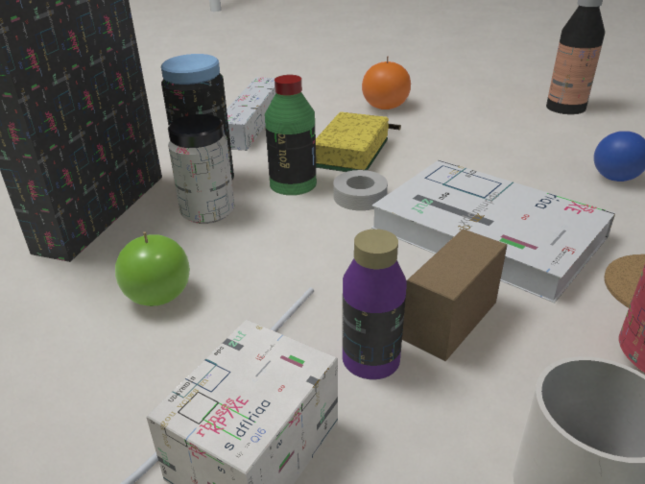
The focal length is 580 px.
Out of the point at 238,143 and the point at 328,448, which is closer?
the point at 328,448

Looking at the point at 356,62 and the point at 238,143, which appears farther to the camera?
the point at 356,62

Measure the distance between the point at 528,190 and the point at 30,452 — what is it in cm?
51.6

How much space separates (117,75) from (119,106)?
32mm

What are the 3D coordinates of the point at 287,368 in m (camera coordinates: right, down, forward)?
(-0.022, 0.080, 0.368)

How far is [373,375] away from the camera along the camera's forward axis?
442 mm

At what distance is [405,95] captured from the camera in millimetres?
867

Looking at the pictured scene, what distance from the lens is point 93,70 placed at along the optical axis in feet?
1.860

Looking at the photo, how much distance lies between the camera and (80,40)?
542mm

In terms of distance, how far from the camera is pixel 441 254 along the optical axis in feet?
1.542

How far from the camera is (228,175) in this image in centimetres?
61.9

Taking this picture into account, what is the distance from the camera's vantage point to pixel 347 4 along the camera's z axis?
58.61 inches

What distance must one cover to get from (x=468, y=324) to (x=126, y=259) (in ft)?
0.945

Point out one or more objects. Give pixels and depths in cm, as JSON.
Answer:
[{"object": "box", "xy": [250, 112], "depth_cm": 79.5}, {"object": "ball", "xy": [622, 156], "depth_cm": 65.7}, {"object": "bottle", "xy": [577, 60], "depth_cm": 81.7}]

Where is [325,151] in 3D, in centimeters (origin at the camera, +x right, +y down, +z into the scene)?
(0.4, -11.2, 71.9)

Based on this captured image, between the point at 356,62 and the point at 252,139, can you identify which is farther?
the point at 356,62

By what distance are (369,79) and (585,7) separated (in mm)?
296

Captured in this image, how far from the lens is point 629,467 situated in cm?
29.9
